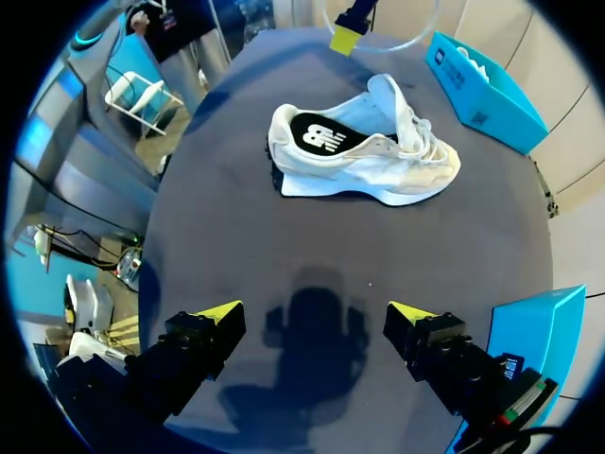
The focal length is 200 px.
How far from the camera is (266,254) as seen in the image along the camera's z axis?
0.871ft

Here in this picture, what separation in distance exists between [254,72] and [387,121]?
1.370ft

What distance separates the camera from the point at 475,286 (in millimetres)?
240

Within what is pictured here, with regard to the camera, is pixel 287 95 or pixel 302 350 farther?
pixel 287 95

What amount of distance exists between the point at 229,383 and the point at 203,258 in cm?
19.9

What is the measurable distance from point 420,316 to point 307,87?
460mm

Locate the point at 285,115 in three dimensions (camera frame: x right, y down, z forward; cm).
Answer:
(-3.3, -12.8, 19.0)

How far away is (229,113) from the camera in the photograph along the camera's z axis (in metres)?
0.344

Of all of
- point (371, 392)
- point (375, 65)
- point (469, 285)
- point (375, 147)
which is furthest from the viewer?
point (375, 65)

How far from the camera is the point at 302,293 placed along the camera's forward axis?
0.823 ft

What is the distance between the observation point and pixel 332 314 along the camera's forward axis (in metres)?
0.243

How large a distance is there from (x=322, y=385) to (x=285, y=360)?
2.54 inches

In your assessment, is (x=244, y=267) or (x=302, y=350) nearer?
(x=302, y=350)

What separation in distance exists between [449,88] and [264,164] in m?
0.523

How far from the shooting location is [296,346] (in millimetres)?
233

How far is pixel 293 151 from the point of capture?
0.205m

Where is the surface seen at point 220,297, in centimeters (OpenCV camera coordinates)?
(-13.6, 9.2, 25.1)

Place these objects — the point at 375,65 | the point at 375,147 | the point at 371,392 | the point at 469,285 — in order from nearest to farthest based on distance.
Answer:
the point at 375,147, the point at 371,392, the point at 469,285, the point at 375,65

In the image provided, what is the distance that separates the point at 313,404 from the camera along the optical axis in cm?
20.7

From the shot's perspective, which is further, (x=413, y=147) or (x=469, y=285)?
(x=469, y=285)

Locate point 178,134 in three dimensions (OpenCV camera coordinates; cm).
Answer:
(-125.6, -89.3, 133.0)

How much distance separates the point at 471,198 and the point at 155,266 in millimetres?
579

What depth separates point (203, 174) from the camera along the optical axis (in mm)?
304
